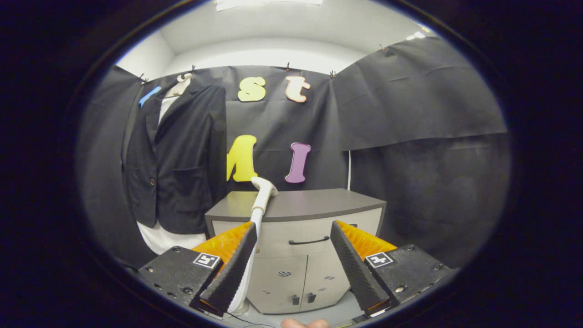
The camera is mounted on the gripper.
Find the difference in distance from the camera, point (304,164) versus the steamer near (259,207). (Unit: cm) Roughly is fine. Write numbers in words.
Seventy-one centimetres
What depth does the camera see point (407,102) at? (Unit: cm) Roughly is fine. Write numbers in words.
Forty-five centimetres
Is the gap between the camera and point (364,86) smaller than 100 centimetres?
Yes
ok so point (370,97) and point (343,175), which one is further away from the camera in this shot
Point (343,175)
Which is closest to the camera between point (289,121) and point (272,227)?
Point (272,227)
